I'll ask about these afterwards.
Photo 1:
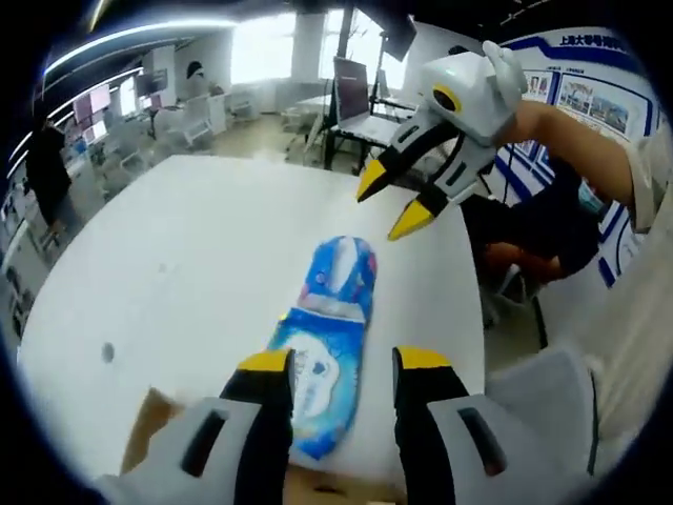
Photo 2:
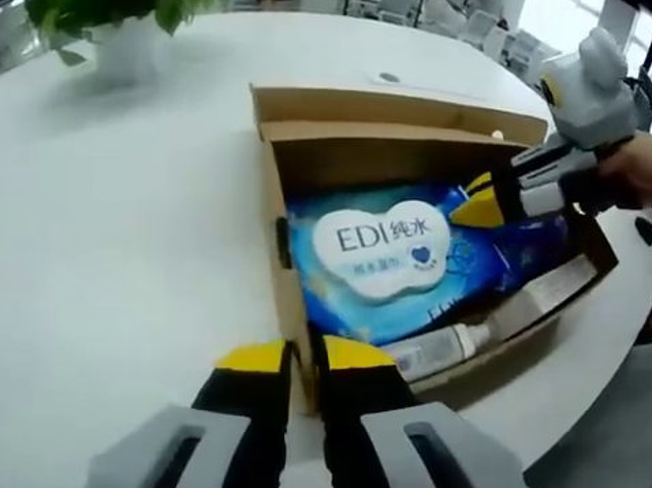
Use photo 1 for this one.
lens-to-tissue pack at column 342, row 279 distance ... 297 millimetres.
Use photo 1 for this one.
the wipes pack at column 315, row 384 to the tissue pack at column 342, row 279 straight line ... 141 millimetres.
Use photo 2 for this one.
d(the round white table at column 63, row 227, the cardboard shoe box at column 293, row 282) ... 255 millimetres.
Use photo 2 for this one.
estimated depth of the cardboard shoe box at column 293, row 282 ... 127 millimetres.
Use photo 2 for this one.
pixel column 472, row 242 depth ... 217 millimetres.
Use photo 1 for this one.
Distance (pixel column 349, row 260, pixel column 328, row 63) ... 4735 millimetres.
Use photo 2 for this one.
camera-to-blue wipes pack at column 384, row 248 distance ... 205 millimetres.
